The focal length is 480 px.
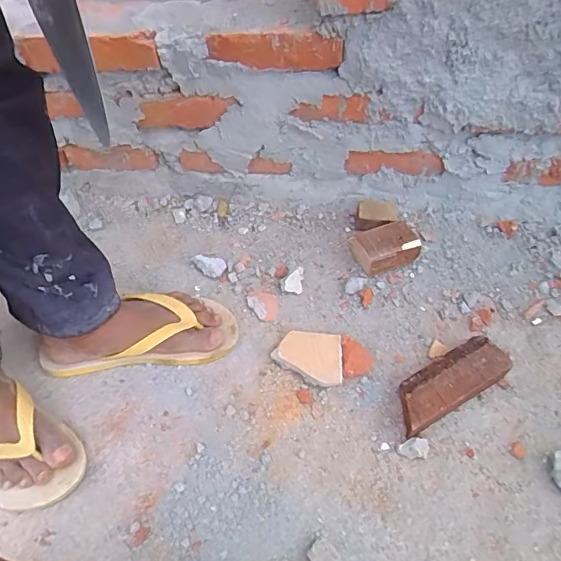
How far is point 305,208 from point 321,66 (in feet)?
0.747

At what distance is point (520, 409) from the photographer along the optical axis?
0.553 m

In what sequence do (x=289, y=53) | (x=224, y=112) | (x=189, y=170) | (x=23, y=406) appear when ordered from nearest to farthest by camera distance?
1. (x=23, y=406)
2. (x=289, y=53)
3. (x=224, y=112)
4. (x=189, y=170)

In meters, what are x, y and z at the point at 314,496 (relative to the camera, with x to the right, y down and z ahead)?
(0.035, 0.225, 0.507)

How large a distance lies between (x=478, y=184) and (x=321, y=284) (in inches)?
10.74

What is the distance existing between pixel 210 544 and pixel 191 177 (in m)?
0.506

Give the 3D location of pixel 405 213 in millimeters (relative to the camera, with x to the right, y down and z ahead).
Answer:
(195, -105, 745)

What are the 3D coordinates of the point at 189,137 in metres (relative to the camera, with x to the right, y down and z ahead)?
(-0.132, -0.209, 0.688)

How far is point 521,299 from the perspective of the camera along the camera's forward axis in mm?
640

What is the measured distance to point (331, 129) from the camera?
66.0 cm

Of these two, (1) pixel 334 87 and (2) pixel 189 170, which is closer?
(1) pixel 334 87

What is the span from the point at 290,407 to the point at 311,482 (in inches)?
3.35

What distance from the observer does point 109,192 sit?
774mm

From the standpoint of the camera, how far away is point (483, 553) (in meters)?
0.467

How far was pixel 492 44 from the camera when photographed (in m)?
0.545

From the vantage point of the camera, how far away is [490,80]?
22.71 inches

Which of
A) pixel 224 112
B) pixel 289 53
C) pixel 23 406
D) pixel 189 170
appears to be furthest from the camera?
pixel 189 170

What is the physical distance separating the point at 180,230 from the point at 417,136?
0.378 meters

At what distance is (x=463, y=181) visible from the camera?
2.290ft

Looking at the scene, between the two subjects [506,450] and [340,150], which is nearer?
[506,450]

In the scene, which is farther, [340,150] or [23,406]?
[340,150]

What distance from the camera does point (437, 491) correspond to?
0.503 m

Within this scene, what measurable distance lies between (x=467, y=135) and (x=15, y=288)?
23.09 inches
